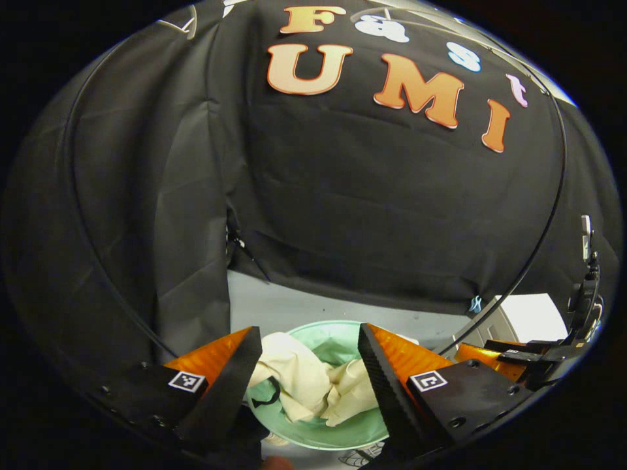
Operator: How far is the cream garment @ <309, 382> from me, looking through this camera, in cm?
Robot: That's 35.5 cm.
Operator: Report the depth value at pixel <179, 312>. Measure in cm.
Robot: Approximately 63.7 cm.
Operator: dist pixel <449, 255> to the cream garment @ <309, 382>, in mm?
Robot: roughly 939 mm
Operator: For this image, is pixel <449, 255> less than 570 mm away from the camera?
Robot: no
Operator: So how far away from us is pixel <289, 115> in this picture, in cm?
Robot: The depth is 68.7 cm.
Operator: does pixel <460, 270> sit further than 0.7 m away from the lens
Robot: yes
